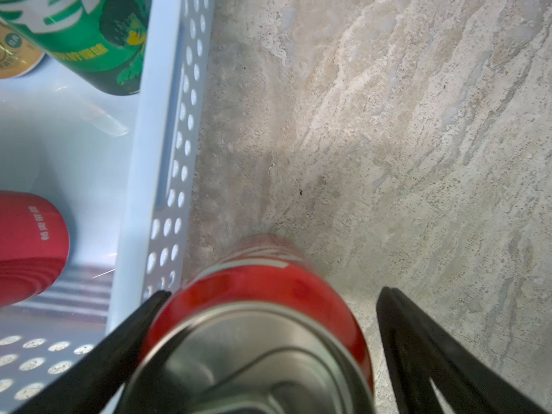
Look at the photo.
sideways and up-down end effector shift to the green can at (91, 33) = Left by 8.9 cm and up by 10.7 cm
sideways and up-down end effector shift to the gold-top can at (6, 61) = Left by 18.1 cm and up by 9.8 cm
sideways and up-down end effector shift to the red cola can at (1, 232) = Left by 14.4 cm and up by 2.1 cm
the red cola can at (1, 232) depth along approach from the fingertips = 4.0 cm
